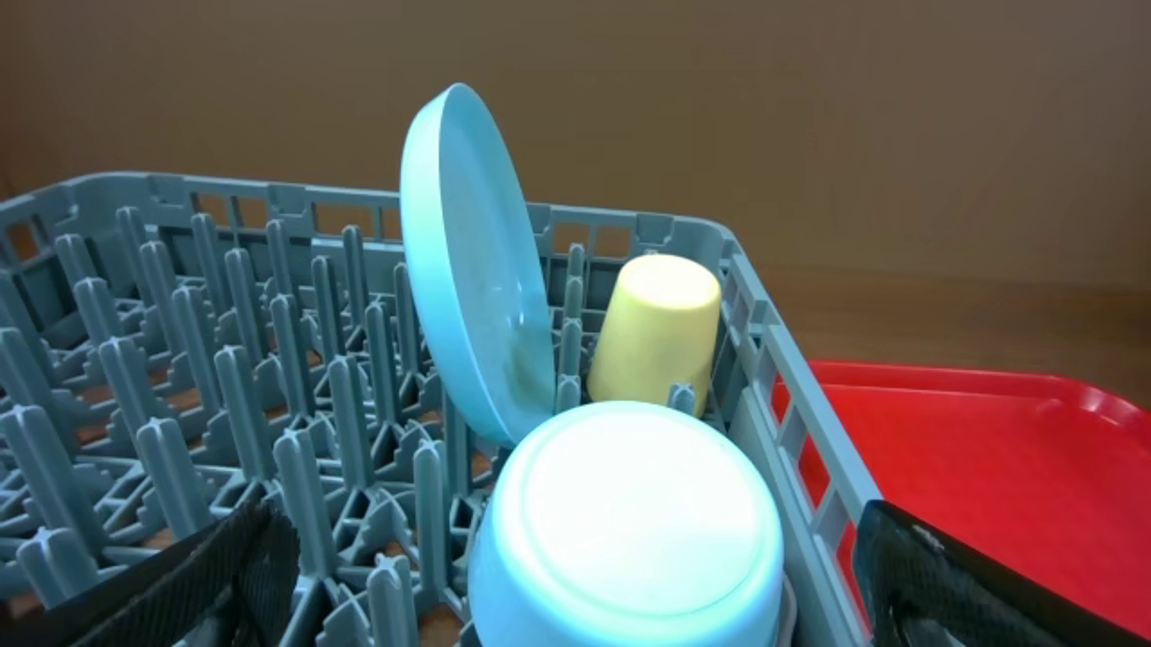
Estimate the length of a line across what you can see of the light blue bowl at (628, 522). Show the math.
Real span: about 9.9 cm
Edges: (482, 523), (779, 523)
Apparent span = 779 - 482 = 297 px
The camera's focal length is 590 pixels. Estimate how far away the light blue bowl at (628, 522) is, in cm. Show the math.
Depth = focal length * real span / apparent span = 590 * 9.9 / 297 = 19.7 cm
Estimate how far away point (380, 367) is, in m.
0.331
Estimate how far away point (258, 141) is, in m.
0.573
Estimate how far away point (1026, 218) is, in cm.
61.1
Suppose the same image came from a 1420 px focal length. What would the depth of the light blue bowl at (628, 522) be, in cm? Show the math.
Depth = focal length * real span / apparent span = 1420 * 9.9 / 297 = 47.3 cm
